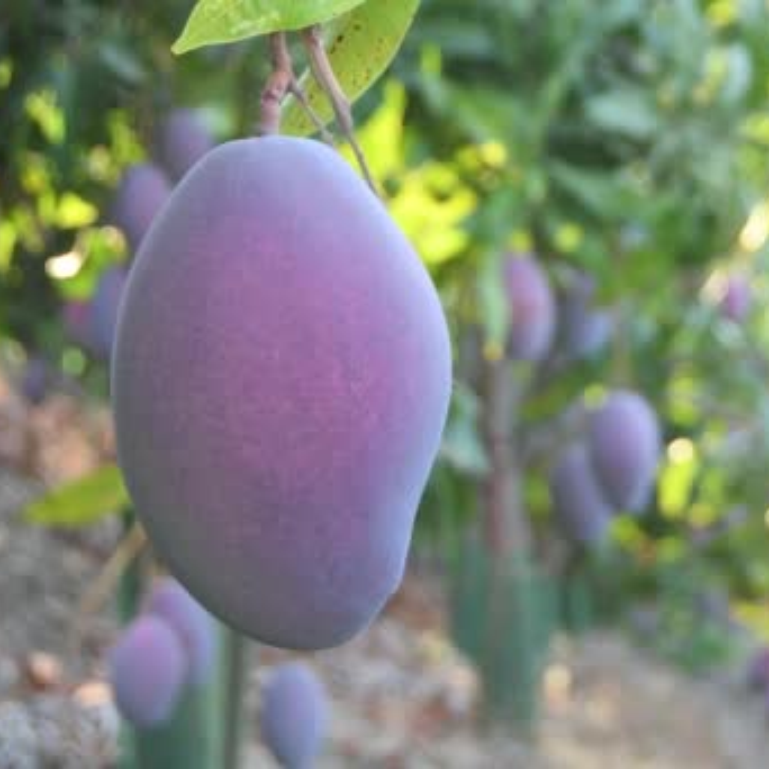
| the purple mango seen at (279, 390) width, estimated | 9 cm. |
| the purple mango seen at (279, 390) longest dimension | 13 cm. |
| the branch seen at (333, 95) range from camera | 58 cm. |
| measured distance the yellow-green leaf seen at (82, 500) to the purple mango seen at (279, 390) | 54 cm. |
| the purple mango seen at (279, 390) distance to camera | 59 cm. |
